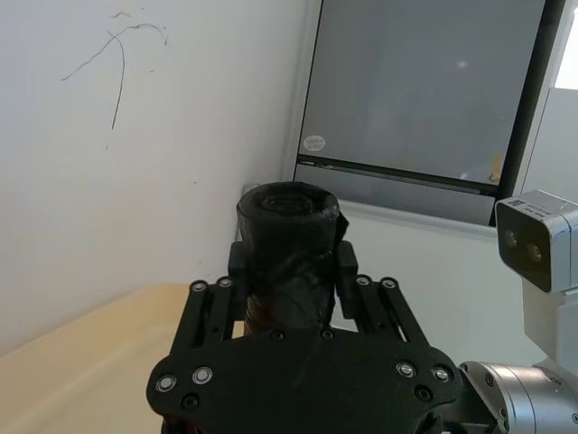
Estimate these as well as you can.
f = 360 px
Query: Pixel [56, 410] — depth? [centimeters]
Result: Looks like 40 cm.
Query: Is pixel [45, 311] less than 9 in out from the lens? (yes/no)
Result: No
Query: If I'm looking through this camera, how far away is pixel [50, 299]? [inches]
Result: It's about 17 in away.
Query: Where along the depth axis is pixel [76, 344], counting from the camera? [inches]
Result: About 18 in from the camera.
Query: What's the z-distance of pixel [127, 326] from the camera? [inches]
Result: 21 in or so.
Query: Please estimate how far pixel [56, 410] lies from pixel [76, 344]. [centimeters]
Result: Somewhere around 8 cm.
